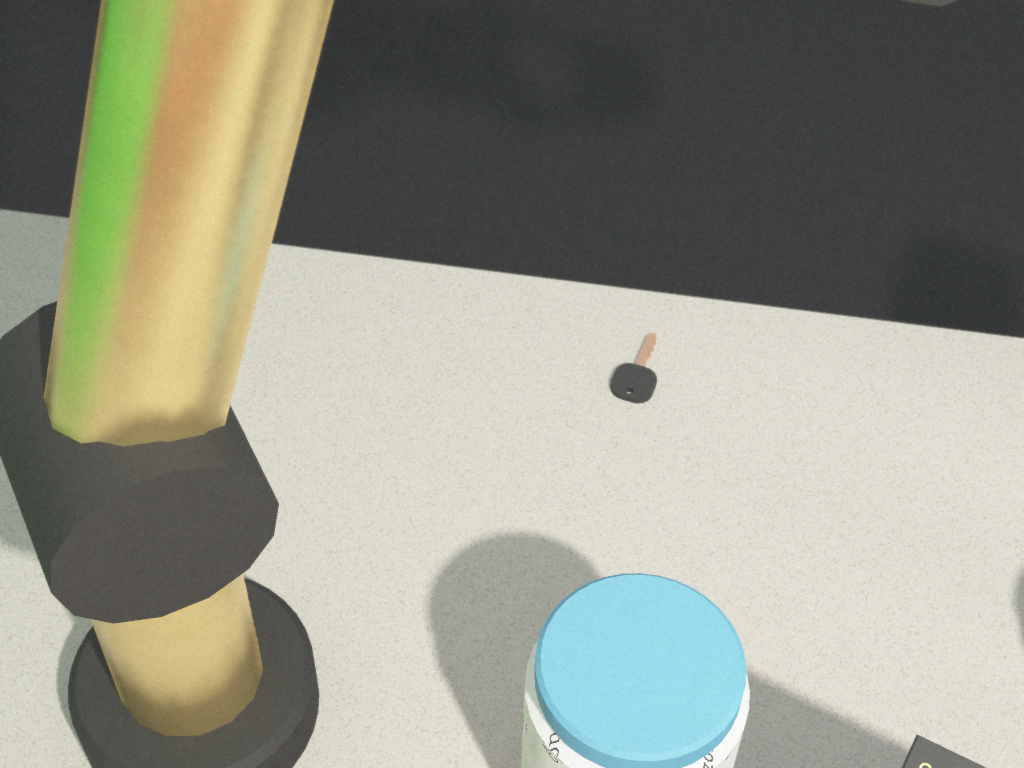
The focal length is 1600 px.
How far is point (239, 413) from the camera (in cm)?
83.0
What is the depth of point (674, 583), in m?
0.617
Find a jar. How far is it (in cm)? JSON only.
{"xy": [635, 680], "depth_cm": 59.1}
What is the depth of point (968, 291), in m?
1.865
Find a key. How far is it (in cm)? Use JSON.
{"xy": [636, 377], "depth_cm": 84.5}
